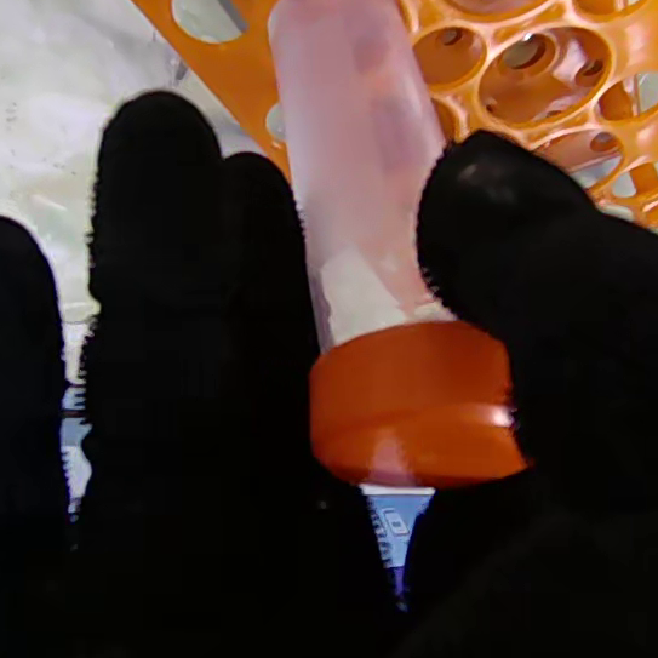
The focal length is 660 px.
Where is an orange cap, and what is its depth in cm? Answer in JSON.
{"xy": [413, 418], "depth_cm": 8.4}
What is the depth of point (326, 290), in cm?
10.4
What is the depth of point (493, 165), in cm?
8.0
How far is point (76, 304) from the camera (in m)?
0.324
